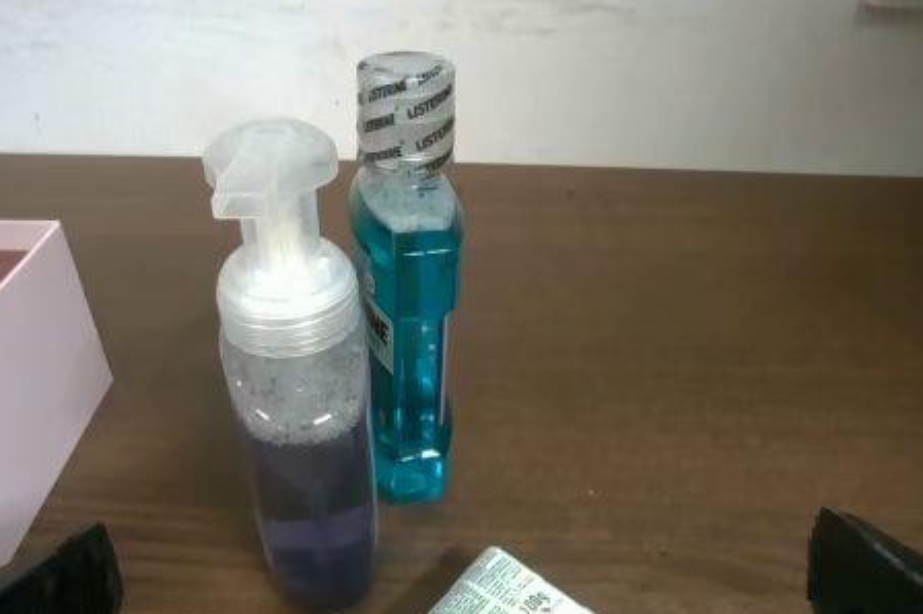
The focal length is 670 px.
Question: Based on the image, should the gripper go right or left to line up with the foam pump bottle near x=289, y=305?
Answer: left

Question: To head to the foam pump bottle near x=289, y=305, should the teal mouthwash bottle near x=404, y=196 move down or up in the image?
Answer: down

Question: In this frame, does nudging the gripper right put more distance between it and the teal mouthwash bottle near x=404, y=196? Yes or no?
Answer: yes

